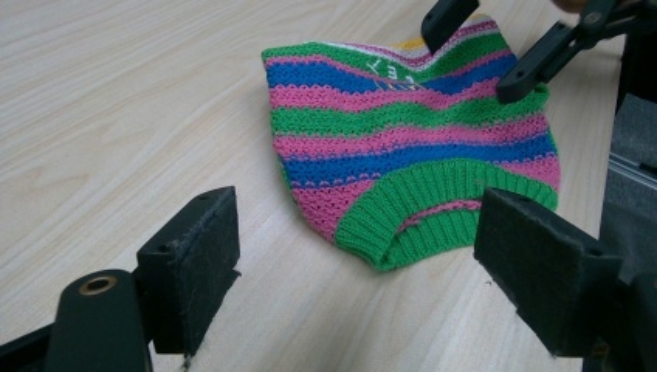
### Estimate depth: the green hem @ [402, 225]. (in mm) Answer in JSON.
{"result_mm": 163}

### please estimate depth for the spot at pixel [442, 107]
(in mm) Answer in JSON.
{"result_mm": 205}

### Tell me which of the spot at pixel [228, 50] and the spot at pixel [495, 236] is more distant from the lens. Answer in JSON.
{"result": "spot at pixel [228, 50]"}

### Please compute the straight-line distance between the green hem @ [402, 225] and the spot at pixel [442, 107]. (in mm) Answer in JSON.
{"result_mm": 86}

### I need to know which is nearer the camera, the spot at pixel [70, 37] or the spot at pixel [529, 227]. Answer in JSON.
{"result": "spot at pixel [529, 227]"}

### Please report the distance between the lens and the spot at pixel [236, 31]. (in mm) Answer in JSON.
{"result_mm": 258}

### Measure the spot at pixel [70, 37] to the spot at pixel [495, 236], straight line. (in mm) Answer in JSON.
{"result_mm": 291}

